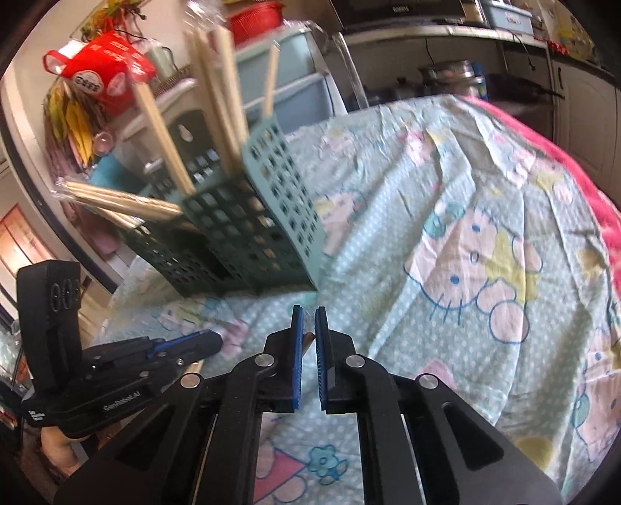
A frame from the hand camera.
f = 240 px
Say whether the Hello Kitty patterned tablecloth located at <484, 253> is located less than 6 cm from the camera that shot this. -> no
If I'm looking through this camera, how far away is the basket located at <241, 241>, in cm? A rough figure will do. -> 16
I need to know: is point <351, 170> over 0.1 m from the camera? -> yes
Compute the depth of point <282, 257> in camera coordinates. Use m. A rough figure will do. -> 0.17
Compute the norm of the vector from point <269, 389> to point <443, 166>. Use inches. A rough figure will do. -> 11
